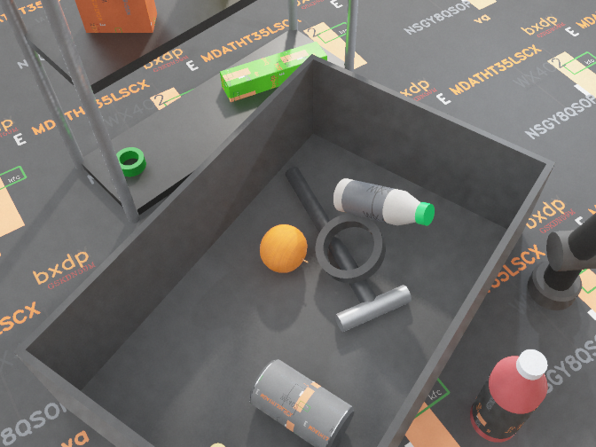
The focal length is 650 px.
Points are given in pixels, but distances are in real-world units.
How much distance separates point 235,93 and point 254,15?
0.874ft

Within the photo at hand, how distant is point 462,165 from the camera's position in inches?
38.28

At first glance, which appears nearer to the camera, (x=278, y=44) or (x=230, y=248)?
(x=230, y=248)

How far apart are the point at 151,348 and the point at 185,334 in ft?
0.166

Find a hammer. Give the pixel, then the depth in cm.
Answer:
[347, 262], 95.4 cm

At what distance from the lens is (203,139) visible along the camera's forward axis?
111.7 centimetres

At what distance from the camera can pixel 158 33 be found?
2.868 feet

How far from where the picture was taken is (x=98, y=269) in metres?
0.790

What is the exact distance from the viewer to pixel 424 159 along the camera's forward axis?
3.324 ft

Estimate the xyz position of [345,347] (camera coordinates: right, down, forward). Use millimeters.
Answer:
(66, 173, 904)

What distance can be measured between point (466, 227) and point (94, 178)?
2.020ft

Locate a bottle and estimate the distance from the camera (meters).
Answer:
[380,203], 0.887 meters

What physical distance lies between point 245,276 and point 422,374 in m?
0.355

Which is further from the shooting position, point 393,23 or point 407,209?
point 393,23

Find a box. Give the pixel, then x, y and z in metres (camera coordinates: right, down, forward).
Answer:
(266, 72), at (-0.056, -0.270, 1.158)

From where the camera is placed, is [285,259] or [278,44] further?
[278,44]

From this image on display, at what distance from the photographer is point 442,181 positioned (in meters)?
1.026

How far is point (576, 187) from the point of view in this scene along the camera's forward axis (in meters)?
1.063

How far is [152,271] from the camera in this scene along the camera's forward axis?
0.890m

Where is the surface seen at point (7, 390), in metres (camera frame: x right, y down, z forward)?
(-0.392, 0.225, 0.881)
